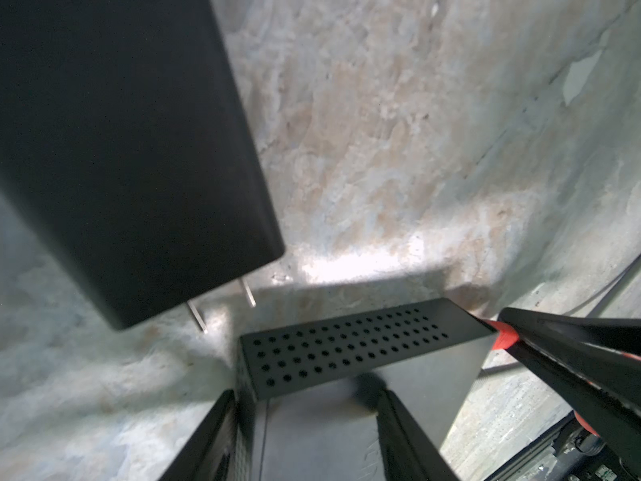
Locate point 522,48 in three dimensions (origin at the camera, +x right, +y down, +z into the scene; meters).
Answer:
(0.066, -0.059, 0.095)

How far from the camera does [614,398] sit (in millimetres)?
116

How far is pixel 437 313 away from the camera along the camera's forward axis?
0.118 m

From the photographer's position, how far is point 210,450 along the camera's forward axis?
64 millimetres

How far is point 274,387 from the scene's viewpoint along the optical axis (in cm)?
7.3

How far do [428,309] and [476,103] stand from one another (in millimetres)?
76

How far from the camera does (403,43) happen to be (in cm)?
7.6

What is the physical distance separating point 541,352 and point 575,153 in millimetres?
89

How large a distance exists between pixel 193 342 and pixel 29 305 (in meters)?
0.039

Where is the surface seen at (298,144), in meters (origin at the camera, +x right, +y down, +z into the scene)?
(-0.006, -0.024, 0.073)

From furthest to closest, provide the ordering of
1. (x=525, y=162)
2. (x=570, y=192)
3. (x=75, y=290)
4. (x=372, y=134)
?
(x=570, y=192) → (x=525, y=162) → (x=372, y=134) → (x=75, y=290)

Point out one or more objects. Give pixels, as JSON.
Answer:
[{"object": "black adapter", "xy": [113, 166]}]

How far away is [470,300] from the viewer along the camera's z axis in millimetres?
146

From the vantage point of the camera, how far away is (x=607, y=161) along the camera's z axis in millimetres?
151

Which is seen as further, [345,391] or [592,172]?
[592,172]

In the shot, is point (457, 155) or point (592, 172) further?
point (592, 172)

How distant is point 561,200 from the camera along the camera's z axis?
14.7cm

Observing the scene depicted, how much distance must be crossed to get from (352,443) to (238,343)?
0.054 meters
